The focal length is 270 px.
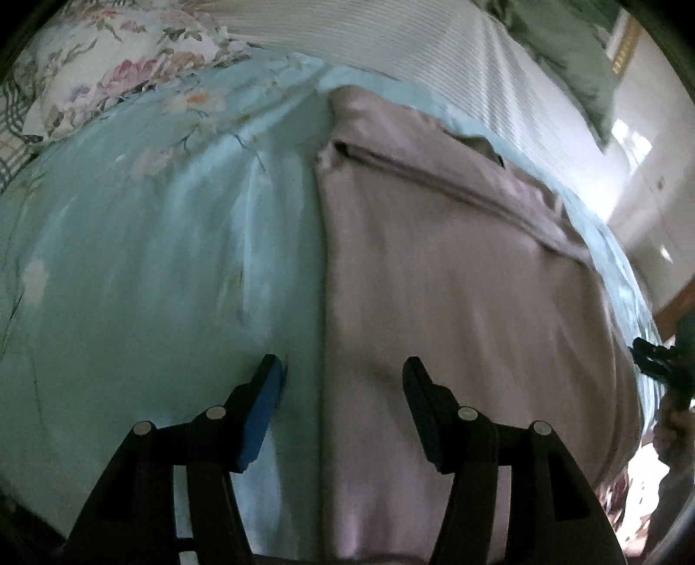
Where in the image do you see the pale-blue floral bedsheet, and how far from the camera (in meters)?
(152,260), 0.144 meters

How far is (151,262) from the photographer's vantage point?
0.143 meters

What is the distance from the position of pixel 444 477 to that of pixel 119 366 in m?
0.188

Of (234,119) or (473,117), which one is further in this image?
(473,117)

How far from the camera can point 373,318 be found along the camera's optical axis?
15.3 cm

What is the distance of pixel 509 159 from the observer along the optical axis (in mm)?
467

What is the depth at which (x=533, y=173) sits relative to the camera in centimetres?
48.9

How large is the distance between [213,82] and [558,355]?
1.805 feet

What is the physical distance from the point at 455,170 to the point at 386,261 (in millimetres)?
162

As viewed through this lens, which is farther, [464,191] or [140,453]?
[464,191]

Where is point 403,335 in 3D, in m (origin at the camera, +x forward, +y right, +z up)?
(0.150, 0.034, -0.024)

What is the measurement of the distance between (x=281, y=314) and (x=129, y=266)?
0.364 ft

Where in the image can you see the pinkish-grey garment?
(456, 269)

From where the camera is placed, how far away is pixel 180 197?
6.88 inches

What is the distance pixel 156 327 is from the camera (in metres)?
0.125

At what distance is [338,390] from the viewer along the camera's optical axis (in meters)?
0.129

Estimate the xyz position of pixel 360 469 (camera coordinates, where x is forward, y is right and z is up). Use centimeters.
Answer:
(10.9, 0.8, -8.5)

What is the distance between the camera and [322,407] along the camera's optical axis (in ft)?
0.428
